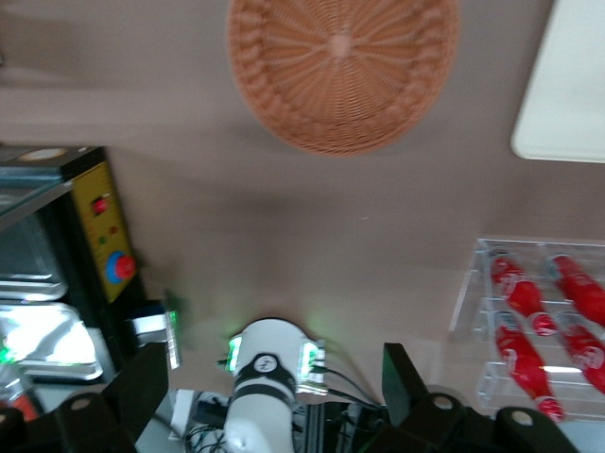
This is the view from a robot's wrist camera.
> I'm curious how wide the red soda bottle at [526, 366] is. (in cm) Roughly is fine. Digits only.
5
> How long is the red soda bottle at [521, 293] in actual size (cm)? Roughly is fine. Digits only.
16
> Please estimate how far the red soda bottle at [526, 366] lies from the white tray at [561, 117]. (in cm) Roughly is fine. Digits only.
36
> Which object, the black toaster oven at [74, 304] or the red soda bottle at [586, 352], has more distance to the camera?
black toaster oven
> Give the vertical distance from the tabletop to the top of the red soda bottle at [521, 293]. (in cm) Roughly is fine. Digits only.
17
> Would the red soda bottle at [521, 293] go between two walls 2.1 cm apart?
No
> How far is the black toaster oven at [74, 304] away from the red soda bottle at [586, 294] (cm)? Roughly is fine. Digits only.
83
